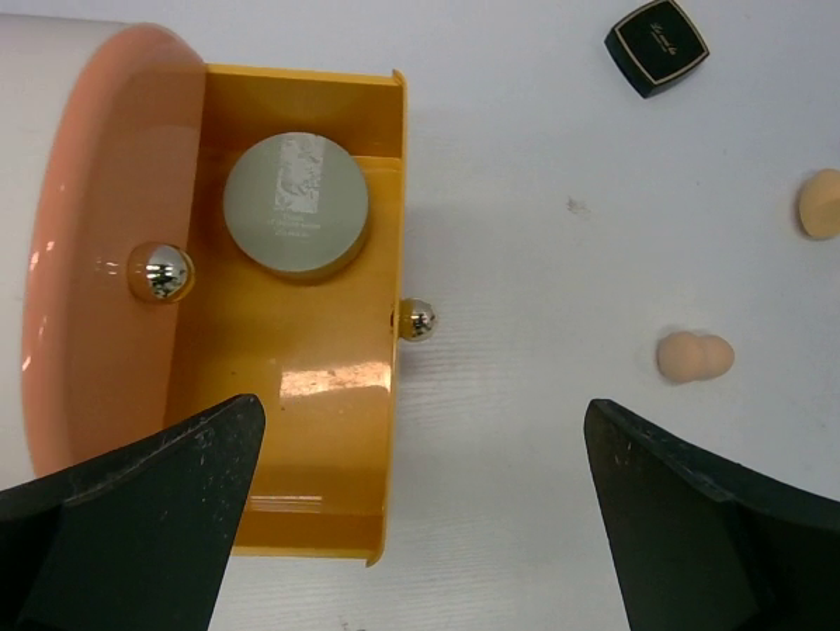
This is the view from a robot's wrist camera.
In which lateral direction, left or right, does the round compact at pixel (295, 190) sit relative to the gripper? left
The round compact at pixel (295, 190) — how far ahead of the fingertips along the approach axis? approx. 6.4 inches
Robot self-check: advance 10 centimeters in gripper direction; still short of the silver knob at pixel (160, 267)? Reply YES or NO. NO
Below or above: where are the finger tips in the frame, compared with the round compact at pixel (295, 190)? below
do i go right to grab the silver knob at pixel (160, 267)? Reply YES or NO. NO
